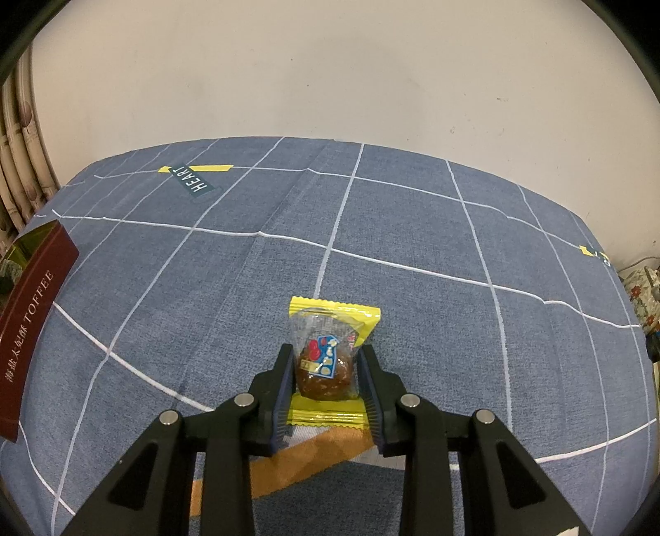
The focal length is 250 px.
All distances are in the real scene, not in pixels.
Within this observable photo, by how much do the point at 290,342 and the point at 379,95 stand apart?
0.338 meters

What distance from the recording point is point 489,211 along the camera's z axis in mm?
232

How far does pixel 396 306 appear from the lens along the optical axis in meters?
0.149

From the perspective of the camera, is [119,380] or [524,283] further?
[524,283]

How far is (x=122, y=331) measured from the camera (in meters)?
0.130

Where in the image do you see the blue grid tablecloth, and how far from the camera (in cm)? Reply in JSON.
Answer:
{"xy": [413, 231], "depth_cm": 19.8}

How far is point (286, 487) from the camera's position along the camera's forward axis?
8.4 centimetres

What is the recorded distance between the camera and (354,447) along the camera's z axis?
0.098 meters

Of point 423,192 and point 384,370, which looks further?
point 423,192

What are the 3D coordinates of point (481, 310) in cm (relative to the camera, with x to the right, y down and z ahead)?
(10.5, 1.7, 14.7)

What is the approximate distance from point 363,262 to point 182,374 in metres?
0.134

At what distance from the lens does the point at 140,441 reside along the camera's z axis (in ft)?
0.160

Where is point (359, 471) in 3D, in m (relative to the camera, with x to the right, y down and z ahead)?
(0.015, 0.083, 0.090)

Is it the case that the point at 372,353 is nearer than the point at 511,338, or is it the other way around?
the point at 372,353

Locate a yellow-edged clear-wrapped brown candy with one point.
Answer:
(326, 359)

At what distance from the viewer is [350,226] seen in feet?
0.654

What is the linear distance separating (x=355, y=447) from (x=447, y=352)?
0.073 m

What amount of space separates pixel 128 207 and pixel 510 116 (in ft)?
1.736

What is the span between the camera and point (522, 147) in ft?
0.821
